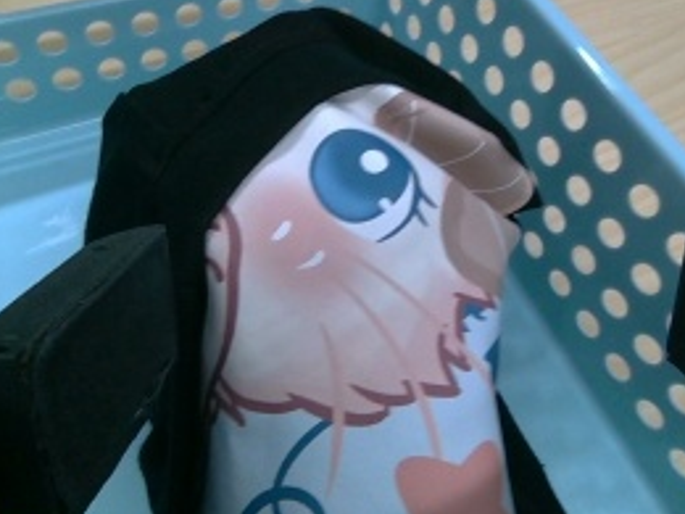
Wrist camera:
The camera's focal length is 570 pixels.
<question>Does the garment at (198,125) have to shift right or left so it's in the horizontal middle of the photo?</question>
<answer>right</answer>
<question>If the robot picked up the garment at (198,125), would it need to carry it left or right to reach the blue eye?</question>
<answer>right</answer>
